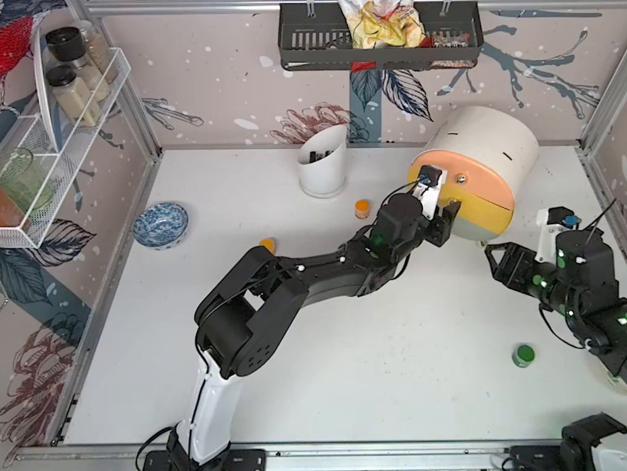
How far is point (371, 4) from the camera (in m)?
0.849
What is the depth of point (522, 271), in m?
0.698
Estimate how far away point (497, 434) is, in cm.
78.3
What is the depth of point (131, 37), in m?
1.024
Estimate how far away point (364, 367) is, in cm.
86.6
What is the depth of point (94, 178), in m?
1.005
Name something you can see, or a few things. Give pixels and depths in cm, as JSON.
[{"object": "blue patterned bowl", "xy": [161, 226], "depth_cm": 104.6}, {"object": "green glass cup", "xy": [22, 182], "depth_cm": 66.1}, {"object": "white utensil holder cup", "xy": [322, 159], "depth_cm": 99.5}, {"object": "green paint can", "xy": [523, 356], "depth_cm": 84.2}]
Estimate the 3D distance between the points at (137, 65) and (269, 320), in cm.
81.0
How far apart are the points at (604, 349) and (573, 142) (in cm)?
83.9
